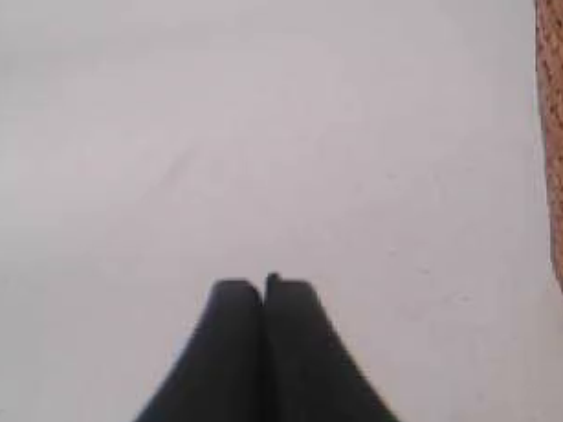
With the surface at (354, 421) as zero, what's the depth of the surface at (68, 142)? Use centimetres. Return JSON.
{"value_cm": 40.5}
With the surface at (39, 224) as zero, what's the depth of the surface at (270, 63)? Use centimetres. Return JSON.
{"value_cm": 11.5}
With the surface at (76, 305) as zero, what's the depth of the surface at (43, 191)? Use centimetres. Return JSON.
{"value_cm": 7.3}
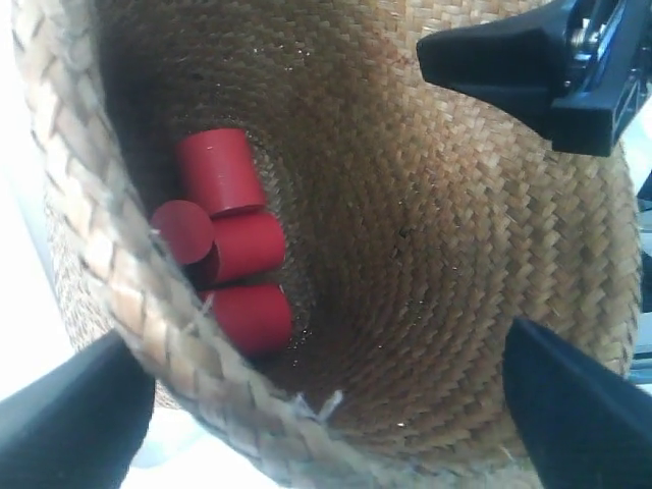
With the surface at (575, 354) as zero, what's the depth of the surface at (574, 172)? Use centimetres. Return JSON.
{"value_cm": 10.4}
With the surface at (561, 471) as zero, what's the depth of the surface at (67, 354)? Use centimetres. Return JSON.
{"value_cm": 19.6}
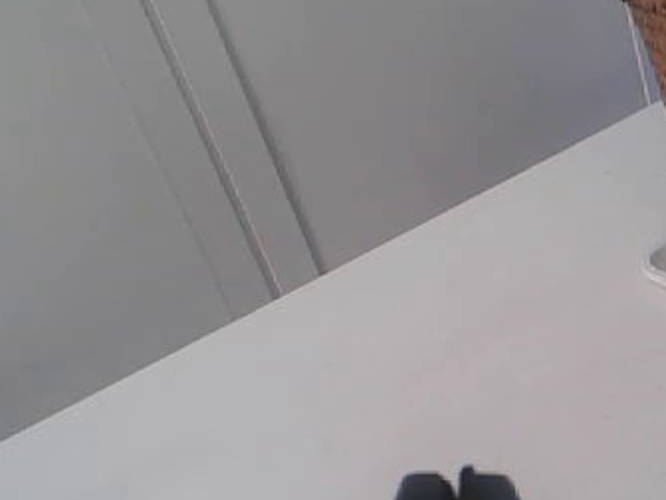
With the surface at (246, 395) as zero, what's the depth of the surface at (60, 344)? Use centimetres. Return JSON.
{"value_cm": 36.9}
With the surface at (389, 314) as zero, what's the depth of the surface at (232, 199)? Use centimetres. Return JSON.
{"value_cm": 34.6}
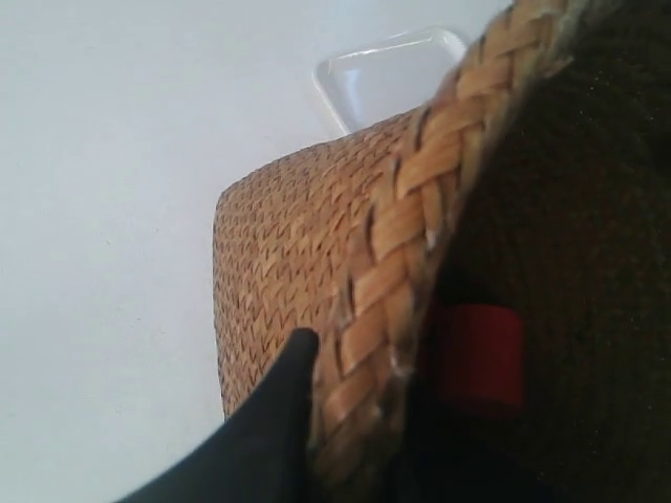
With the surface at (289, 321) as zero, what's the depth of the surface at (460, 36)? Use centimetres. Return JSON.
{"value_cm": 49.4}
With the surface at (190, 356) as zero, what's the depth of the surface at (280, 66)? Use centimetres. Return JSON.
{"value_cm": 16.6}
